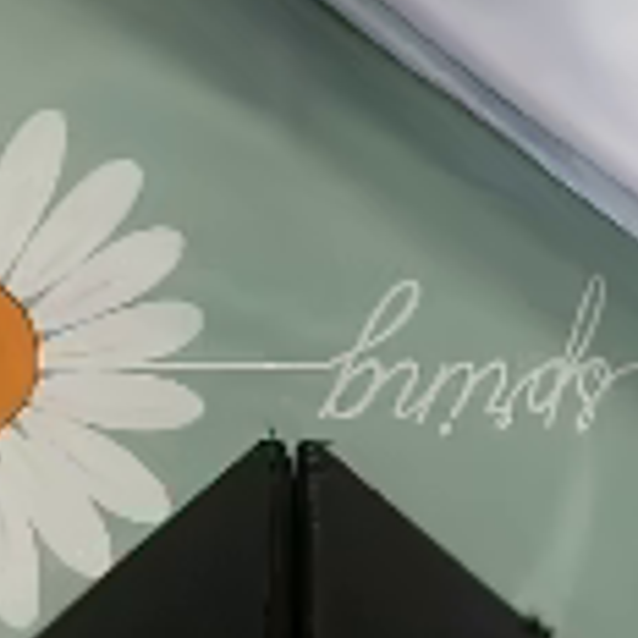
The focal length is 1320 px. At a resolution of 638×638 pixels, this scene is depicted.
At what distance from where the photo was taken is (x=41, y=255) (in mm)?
299

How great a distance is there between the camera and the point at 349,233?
33.9 cm

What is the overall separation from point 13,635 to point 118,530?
0.033 m

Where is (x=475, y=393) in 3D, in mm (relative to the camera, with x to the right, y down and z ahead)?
(43, 20, 360)

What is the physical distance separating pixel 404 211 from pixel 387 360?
39 millimetres

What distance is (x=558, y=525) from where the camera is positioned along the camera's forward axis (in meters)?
0.376

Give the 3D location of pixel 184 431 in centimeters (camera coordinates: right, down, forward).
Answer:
(-3.2, 2.7, 31.8)

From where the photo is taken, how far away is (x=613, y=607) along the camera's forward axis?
0.387m

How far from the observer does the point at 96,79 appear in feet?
1.000

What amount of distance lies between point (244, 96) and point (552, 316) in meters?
0.111

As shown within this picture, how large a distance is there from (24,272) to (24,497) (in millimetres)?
51

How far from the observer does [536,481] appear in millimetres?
371

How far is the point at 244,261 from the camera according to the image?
1.066ft

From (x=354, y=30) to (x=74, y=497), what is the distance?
137 millimetres

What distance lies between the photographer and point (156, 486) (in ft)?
1.031

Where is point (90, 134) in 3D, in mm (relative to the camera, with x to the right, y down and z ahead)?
(-53, -43, 305)

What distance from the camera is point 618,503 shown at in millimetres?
387

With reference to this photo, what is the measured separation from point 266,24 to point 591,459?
0.155 meters
